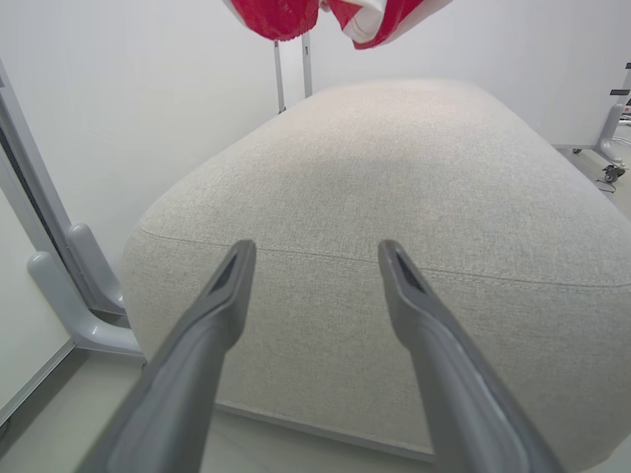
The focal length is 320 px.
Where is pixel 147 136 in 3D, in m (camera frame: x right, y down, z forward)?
(-0.359, -0.215, 0.688)

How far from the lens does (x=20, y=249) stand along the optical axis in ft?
1.519

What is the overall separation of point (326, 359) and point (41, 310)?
0.480 meters

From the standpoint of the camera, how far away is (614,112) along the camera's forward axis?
1093 mm

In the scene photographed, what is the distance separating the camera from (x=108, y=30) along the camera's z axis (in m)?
0.562

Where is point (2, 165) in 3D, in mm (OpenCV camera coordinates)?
(-425, -97, 430)

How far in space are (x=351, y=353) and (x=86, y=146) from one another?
0.568 meters

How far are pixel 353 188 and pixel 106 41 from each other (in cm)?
56.2

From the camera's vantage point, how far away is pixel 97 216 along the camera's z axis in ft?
1.954

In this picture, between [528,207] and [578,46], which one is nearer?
[528,207]

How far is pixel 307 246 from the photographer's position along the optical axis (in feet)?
0.946

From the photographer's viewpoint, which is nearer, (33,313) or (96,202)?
(33,313)

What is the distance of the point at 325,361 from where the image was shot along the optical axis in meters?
0.302

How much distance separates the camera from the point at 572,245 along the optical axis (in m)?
0.251

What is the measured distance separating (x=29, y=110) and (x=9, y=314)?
11.57 inches

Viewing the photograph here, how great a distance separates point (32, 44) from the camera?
44.7 cm

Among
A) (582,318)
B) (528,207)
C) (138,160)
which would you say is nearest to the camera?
(582,318)

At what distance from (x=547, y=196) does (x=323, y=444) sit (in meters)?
0.430

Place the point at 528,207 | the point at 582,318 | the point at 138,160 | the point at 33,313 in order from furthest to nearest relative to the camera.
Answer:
the point at 138,160 > the point at 33,313 > the point at 528,207 > the point at 582,318

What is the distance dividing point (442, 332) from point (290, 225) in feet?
0.793

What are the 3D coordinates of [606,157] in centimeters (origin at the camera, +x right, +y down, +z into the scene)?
(114.1, -31.0, 118.8)

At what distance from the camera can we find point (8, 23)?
0.411 m

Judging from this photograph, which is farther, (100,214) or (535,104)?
(535,104)
